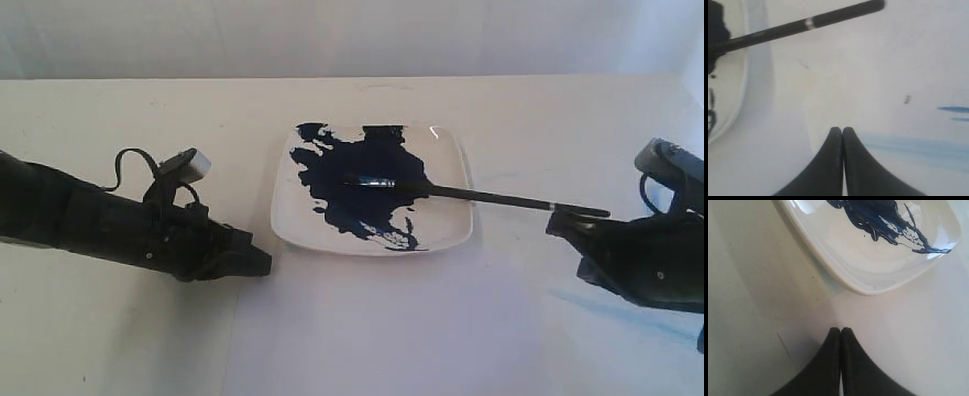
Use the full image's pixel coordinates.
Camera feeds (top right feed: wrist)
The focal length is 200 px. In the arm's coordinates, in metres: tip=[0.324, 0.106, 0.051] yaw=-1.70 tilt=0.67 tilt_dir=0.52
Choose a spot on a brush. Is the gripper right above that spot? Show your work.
Brush: at (789, 27)
Spot straight below the gripper: (862, 140)
Gap right in the picture ≈ -0.051 m
Gap up in the picture ≈ 0.089 m
Picture right, in the arm's axes = (cos(yaw), sin(yaw)) = (cos(-1.70), sin(-1.70)) = (-0.129, -0.992)
Picture up, in the arm's axes = (-sin(yaw), cos(yaw)) = (0.992, -0.129)
Move = gap right × picture right + gap up × picture up = -0.051 × (-0.129, -0.992) + 0.089 × (0.992, -0.129) = (0.095, 0.039) m
Target = tip + move = (0.324, 0.106) + (0.095, 0.039) = (0.419, 0.145) m
Length of the move = √(0.095² + 0.039²) = 0.103 m
Lined up (within 0.02 m)? 0.103 ≥ 0.02, so no
